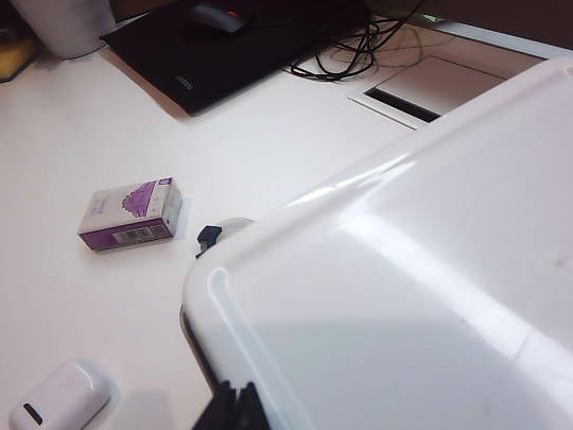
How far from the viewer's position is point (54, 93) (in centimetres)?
71.5

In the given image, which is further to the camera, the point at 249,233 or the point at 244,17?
the point at 244,17

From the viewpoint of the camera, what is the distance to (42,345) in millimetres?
355

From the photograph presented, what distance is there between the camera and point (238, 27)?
25.72 inches

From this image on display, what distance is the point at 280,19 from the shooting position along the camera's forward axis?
66.1 cm

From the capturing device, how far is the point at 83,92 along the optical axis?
693mm

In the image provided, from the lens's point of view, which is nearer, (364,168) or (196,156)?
(364,168)

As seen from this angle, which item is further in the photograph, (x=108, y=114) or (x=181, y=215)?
(x=108, y=114)

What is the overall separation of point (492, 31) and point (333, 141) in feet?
0.683

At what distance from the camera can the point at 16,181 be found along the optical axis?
0.549 m

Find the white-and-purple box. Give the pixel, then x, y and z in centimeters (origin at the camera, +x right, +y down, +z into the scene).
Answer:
[129, 215], at (-13.0, 0.0, 40.1)

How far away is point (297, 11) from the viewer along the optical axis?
67.0 cm

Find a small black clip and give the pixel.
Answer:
(208,237)

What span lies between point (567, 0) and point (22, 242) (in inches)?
20.98

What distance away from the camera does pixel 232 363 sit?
0.125 metres

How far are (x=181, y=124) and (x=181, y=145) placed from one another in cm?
4.8

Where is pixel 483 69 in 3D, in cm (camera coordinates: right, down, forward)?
(19.8, -14.6, 48.8)

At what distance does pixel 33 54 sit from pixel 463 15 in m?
0.735

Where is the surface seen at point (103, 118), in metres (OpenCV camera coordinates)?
(-0.233, -0.123, 0.617)
